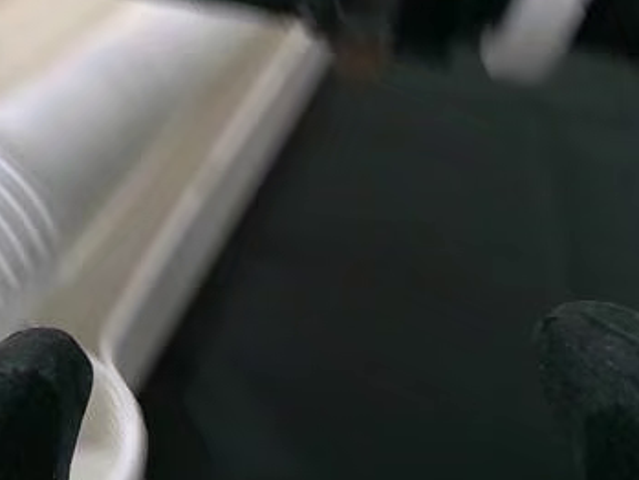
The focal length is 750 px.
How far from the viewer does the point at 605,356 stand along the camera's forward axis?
0.284ft

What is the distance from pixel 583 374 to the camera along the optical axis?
0.089m

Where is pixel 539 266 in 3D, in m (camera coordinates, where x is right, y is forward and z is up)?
(0.074, 0.260, -0.009)

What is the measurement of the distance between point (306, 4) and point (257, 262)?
0.132 m

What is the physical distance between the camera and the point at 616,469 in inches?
3.17

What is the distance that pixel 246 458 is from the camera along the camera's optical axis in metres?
0.194

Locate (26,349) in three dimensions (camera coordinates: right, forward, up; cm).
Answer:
(-3.4, 8.6, -1.3)

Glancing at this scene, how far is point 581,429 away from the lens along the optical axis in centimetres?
8.7

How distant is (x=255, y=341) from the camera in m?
0.224

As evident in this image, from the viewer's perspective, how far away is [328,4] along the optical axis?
5.01 inches

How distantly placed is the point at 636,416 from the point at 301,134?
24.1 cm

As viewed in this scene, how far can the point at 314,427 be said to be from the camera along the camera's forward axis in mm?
203

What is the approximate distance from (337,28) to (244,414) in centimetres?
11.5

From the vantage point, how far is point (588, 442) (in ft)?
0.279

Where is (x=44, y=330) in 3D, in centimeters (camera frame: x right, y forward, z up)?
(-3.5, 9.4, -1.2)
